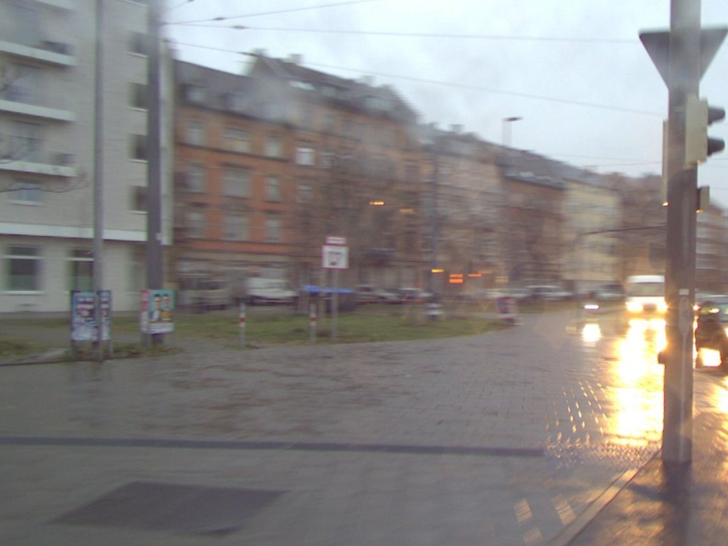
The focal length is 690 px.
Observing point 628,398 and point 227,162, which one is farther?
point 227,162

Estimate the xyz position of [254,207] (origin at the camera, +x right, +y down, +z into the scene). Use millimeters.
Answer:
(-9220, -5445, 62097)

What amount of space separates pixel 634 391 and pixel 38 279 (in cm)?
3542

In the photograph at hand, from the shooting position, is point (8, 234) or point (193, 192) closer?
point (8, 234)

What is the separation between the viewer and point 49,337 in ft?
61.7

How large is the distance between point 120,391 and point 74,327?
13.4 feet

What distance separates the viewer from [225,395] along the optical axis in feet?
30.3

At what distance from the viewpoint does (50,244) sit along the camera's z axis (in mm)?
38500

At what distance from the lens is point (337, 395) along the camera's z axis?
9.30 m

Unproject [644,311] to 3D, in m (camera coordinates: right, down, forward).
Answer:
(13.59, 1.78, 31.68)

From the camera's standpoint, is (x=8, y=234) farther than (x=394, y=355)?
Yes

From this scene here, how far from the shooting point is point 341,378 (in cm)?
1081

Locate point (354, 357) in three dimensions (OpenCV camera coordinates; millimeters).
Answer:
(-161, 1596, 13660)

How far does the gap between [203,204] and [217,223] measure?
75.5 inches

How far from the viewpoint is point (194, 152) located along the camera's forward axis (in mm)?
58813

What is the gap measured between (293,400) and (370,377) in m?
2.07

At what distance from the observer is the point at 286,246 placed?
210 feet

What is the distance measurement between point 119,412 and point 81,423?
24.7 inches

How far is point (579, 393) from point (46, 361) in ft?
30.3

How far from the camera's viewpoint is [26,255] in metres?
38.1

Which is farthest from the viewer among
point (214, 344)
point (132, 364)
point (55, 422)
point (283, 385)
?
point (214, 344)

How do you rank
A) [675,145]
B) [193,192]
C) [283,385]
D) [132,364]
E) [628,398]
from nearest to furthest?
[675,145] < [628,398] < [283,385] < [132,364] < [193,192]

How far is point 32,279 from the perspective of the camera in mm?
38202
